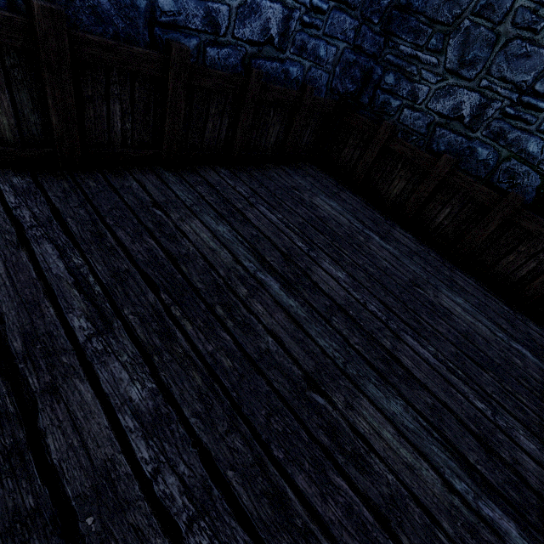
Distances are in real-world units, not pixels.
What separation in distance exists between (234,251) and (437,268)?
2.82 m

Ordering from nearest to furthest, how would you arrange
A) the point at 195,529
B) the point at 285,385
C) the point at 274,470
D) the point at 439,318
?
the point at 195,529 → the point at 274,470 → the point at 285,385 → the point at 439,318

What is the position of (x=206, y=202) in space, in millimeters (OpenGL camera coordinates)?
(-679, 714, -2805)

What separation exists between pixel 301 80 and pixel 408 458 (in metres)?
4.21

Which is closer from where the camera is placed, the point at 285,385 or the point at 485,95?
the point at 285,385

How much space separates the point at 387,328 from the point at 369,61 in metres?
4.05

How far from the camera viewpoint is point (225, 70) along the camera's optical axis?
2.87m

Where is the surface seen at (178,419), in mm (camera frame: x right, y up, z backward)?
(-462, -725, -1338)

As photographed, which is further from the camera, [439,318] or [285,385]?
[439,318]

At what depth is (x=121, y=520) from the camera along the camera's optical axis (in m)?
1.04

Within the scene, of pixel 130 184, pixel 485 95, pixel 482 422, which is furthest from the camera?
pixel 485 95

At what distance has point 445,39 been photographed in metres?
3.62

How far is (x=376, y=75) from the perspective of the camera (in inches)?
164

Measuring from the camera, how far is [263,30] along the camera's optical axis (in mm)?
2850

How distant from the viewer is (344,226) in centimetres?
355

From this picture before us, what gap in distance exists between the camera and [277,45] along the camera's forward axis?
3.07 m

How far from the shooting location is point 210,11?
243 cm

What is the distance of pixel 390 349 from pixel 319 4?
378 centimetres

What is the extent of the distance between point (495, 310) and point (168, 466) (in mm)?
3859

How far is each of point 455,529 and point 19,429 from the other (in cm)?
213

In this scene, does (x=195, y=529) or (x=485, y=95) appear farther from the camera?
(x=485, y=95)

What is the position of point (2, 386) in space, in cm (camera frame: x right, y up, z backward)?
(-119, -50, -120)

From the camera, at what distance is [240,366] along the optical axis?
165 cm
